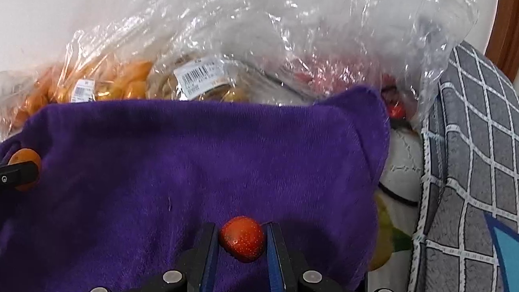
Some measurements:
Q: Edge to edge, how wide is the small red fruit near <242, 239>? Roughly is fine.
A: 0.02 m
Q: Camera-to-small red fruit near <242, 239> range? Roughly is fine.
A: 0.11 m
